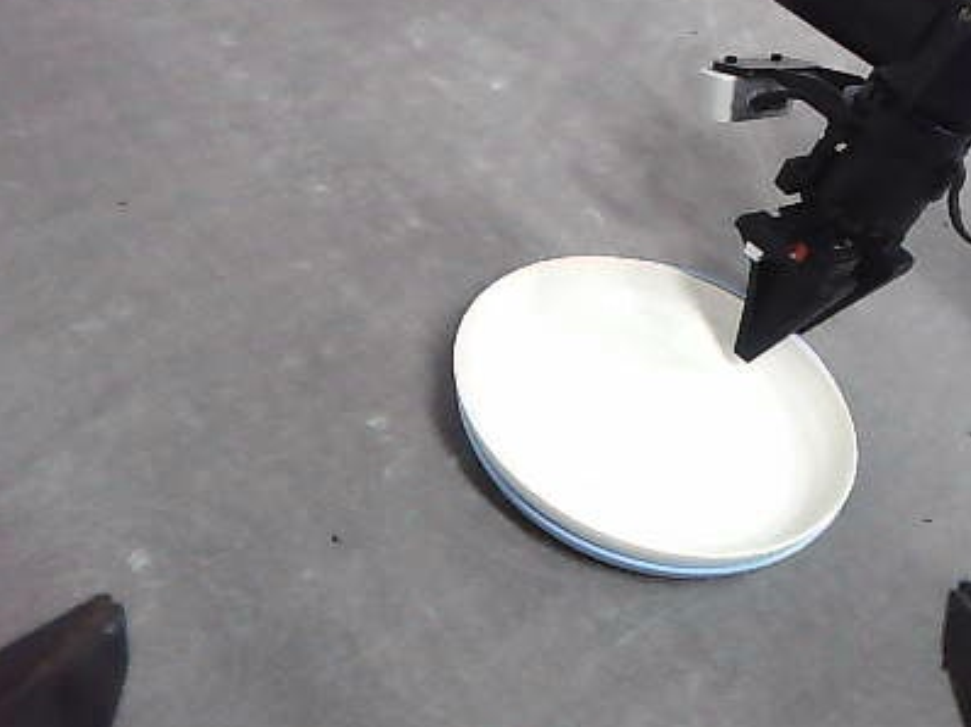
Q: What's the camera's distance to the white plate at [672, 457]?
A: 53.9 centimetres or so.
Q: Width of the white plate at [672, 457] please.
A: It measures about 19.8 centimetres.
